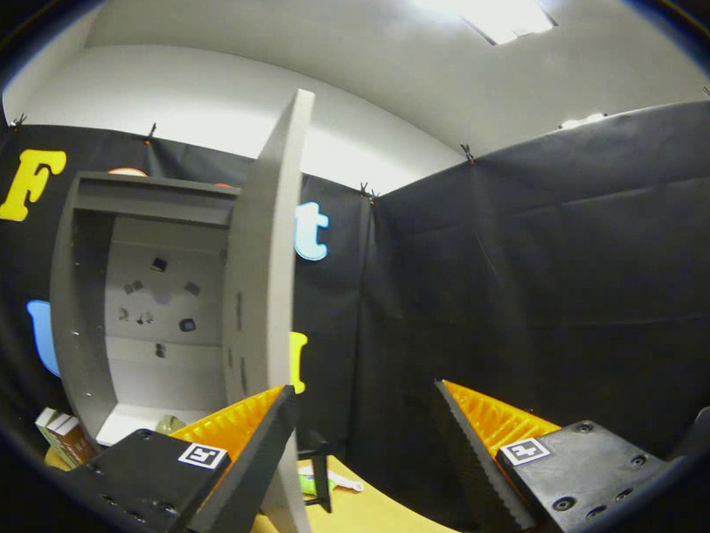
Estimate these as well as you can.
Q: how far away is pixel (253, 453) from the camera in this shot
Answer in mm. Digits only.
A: 74
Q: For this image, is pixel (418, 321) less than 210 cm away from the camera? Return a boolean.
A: True
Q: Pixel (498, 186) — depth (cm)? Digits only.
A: 74.2
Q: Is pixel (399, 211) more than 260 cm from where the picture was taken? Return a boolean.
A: False
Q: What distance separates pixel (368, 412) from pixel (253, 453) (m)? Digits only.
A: 1.122
